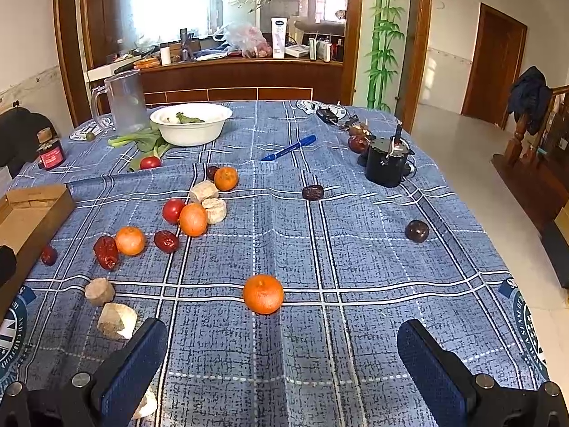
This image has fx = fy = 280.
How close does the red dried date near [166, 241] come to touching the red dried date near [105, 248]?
4.1 cm
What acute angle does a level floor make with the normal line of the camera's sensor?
38°
